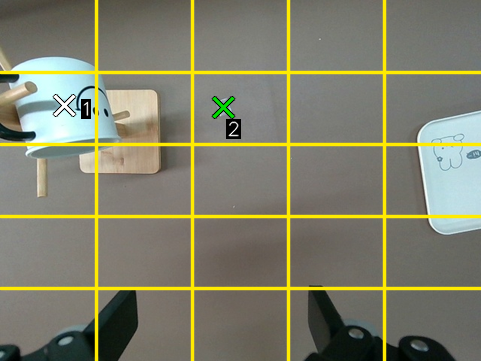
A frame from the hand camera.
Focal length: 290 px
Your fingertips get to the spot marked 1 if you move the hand 17 cm to the left, 13 cm up and 13 cm forward.
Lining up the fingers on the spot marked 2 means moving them 3 cm to the left and 17 cm up.
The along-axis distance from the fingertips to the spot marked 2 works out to 41 cm.
